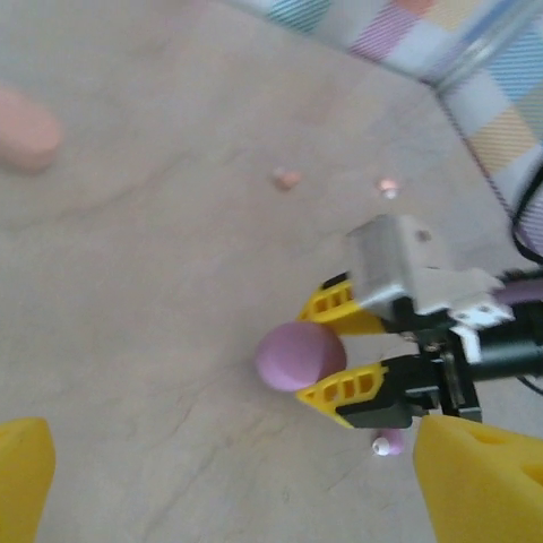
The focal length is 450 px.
A straight line from the rounded purple charging case at (295, 355) to the pale pink case at (13, 127) would be 8.8 in long.
Side to side, the width of the rounded purple charging case at (295, 355) is about 2.2 in.
Relative to the camera, the pale pink case at (13, 127) sits at a depth of 10.7 in.
In this image, the depth of the rounded purple charging case at (295, 355) is roughly 10.6 in.
